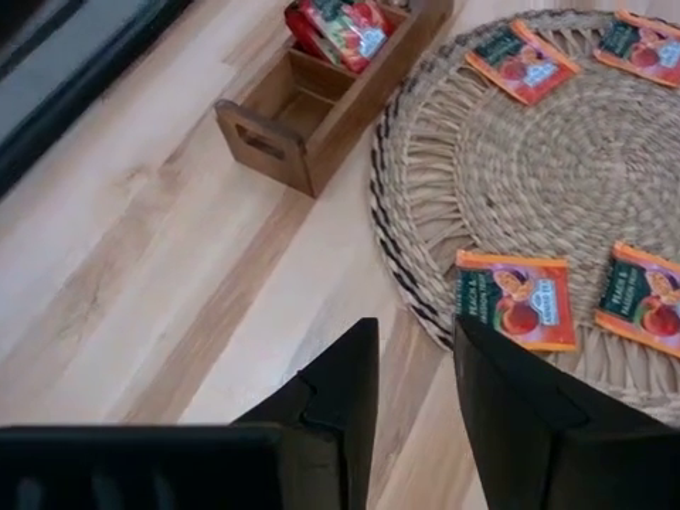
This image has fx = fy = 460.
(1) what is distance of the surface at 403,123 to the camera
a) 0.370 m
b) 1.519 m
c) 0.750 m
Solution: a
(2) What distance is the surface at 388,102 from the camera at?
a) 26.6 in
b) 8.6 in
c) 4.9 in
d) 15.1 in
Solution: d
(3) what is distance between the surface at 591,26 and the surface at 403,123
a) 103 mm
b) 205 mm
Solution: b
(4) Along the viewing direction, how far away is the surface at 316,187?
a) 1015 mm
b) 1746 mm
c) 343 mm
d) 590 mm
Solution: c
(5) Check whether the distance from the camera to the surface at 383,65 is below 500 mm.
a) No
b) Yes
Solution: b
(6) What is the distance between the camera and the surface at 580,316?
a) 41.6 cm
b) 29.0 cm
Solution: b
